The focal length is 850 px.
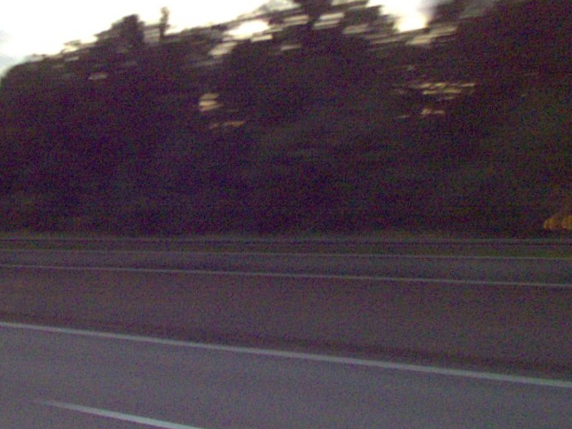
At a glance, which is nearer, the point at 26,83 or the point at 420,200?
the point at 420,200

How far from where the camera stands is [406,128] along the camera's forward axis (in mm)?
41301

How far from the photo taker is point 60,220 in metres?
50.5

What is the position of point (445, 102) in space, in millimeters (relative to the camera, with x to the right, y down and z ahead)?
(7628, -5340, 43387)

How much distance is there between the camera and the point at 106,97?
2036 inches

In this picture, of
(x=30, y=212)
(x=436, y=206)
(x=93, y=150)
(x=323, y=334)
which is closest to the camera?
(x=323, y=334)

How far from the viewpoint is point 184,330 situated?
37.2 feet

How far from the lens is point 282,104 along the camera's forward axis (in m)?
41.2

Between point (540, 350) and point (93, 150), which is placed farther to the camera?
point (93, 150)

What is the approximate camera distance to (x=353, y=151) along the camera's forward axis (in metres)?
38.9

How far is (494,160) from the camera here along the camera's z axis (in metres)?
36.9

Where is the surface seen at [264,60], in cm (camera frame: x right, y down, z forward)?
(-119, -768, 4397)

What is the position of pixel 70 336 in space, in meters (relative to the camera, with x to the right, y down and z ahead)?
(-2.96, 1.63, 11.33)

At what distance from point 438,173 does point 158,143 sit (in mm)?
20289

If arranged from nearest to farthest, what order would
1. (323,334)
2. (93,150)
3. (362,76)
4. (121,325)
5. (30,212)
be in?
(323,334) < (121,325) < (362,76) < (30,212) < (93,150)

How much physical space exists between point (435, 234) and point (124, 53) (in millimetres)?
23016

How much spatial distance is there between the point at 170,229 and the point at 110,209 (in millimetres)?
7710

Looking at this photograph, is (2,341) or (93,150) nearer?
(2,341)

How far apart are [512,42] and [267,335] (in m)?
32.5

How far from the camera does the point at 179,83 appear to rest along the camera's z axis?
44707 millimetres

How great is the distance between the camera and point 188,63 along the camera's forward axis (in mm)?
48724

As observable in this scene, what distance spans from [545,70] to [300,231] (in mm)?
13180

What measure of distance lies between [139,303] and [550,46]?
32.4 metres
